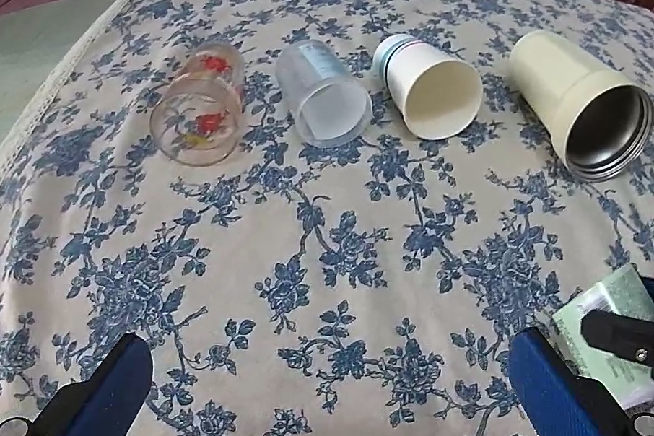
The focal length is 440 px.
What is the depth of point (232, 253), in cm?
27.3
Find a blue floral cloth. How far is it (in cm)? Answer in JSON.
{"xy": [333, 260], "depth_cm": 27.0}
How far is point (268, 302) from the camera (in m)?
0.25
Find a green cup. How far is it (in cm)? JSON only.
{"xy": [582, 317], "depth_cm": 18.2}
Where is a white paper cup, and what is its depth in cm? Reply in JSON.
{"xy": [430, 86], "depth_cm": 31.8}
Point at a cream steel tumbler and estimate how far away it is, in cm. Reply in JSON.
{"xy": [585, 101], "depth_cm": 27.0}
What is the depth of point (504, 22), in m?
0.52
